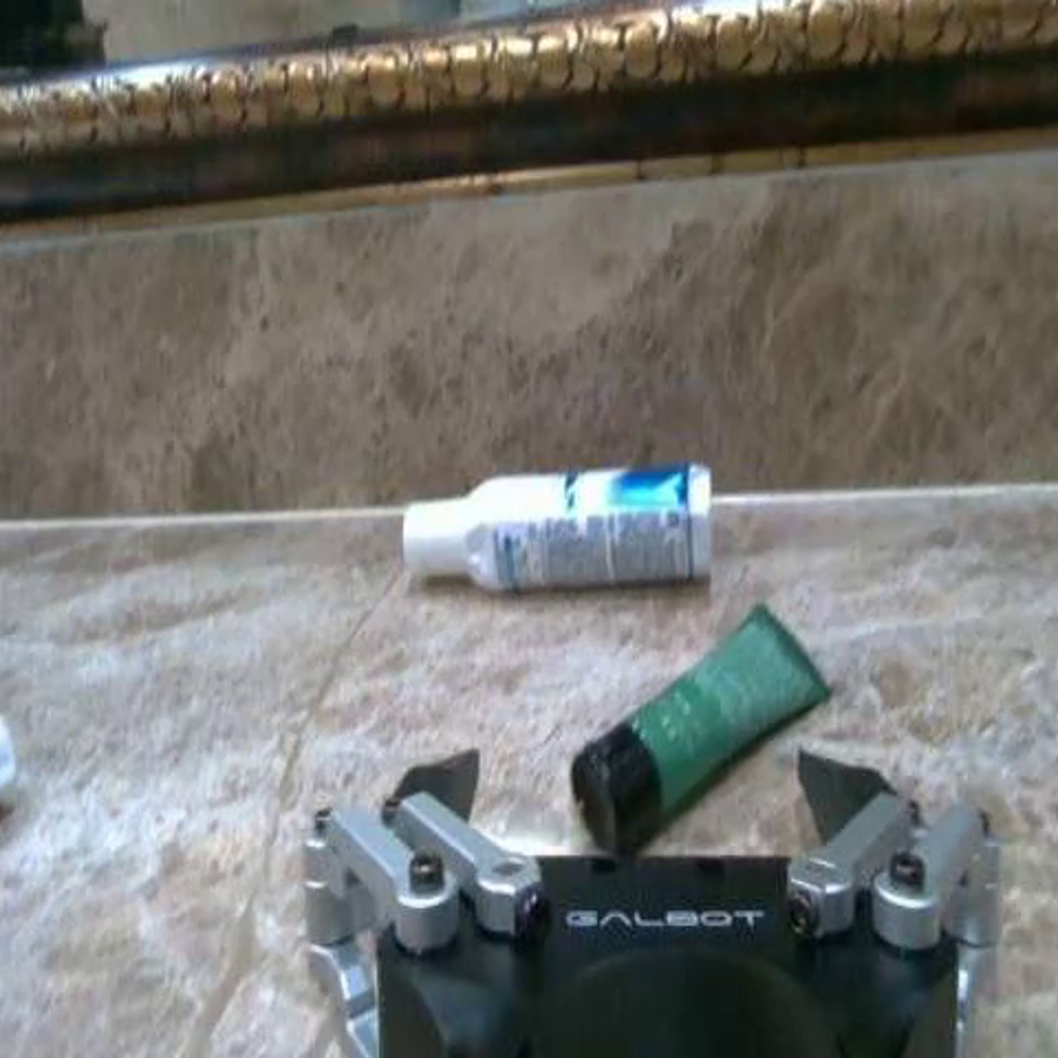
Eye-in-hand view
depth reading for the green tube (inches): 8.9
the green tube actual length (inches): 3.8
